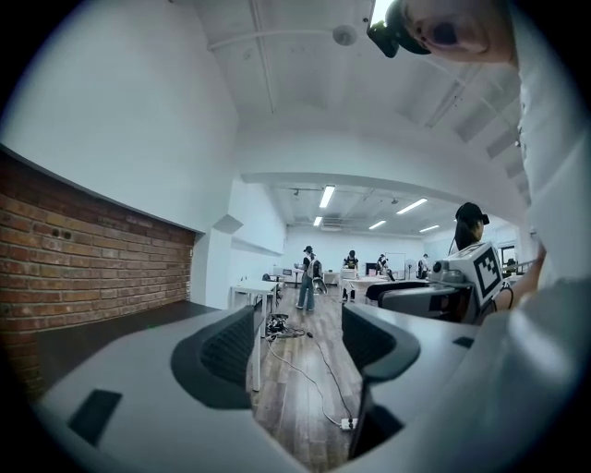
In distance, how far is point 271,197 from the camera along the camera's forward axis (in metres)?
3.58

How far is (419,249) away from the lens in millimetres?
4481

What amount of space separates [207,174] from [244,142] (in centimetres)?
71.4

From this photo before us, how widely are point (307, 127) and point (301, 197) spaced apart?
2.29 m

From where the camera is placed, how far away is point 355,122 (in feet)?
4.78

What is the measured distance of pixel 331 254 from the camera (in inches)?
182.60

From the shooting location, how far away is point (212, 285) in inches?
49.51

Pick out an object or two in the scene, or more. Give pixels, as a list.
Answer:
- tabletop (84, 337)

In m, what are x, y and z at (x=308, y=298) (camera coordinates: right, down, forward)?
(0.325, 1.493, 3.289)

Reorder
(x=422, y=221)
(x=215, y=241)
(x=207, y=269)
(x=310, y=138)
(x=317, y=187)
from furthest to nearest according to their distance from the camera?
(x=422, y=221), (x=317, y=187), (x=310, y=138), (x=215, y=241), (x=207, y=269)

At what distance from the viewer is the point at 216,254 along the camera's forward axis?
1.33 m

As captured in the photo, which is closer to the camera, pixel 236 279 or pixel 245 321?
pixel 245 321

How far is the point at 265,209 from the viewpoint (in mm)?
3124

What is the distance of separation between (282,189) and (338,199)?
1554mm

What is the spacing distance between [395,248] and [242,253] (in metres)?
5.13

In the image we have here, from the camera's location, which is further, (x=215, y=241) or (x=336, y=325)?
(x=336, y=325)

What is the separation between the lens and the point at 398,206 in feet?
11.69

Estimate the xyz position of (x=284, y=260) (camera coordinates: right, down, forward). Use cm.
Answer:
(-37.1, 73.1, 470.5)
